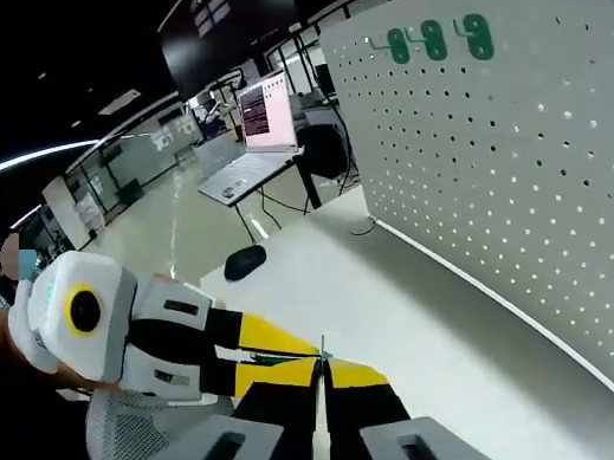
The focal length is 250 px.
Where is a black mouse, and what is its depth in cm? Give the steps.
Location: (243, 263)
Endpoints: (223, 275), (264, 248)
Size in pixels = √((264 - 223)² + (275 - 248)²) = 49 px
True size ≈ 10.2 cm
Distance from the camera = focal length · true size / size in pixels = 250 · 10.2 / 49 = 52.0 cm
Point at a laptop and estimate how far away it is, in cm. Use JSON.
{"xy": [271, 146], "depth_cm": 73.6}
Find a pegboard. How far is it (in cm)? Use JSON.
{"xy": [518, 150], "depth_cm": 16.1}
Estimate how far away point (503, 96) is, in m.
0.144
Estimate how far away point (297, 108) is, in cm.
353.8
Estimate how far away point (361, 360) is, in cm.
28.6
